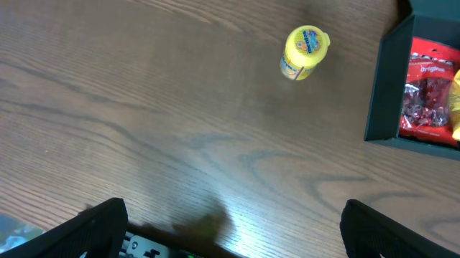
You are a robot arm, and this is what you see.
the box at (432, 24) lateral side vs the fingertips:
right
the box depth along approach from the gripper tips (m):
0.288
Vertical direction from the gripper axis to the box in wrist view:
up
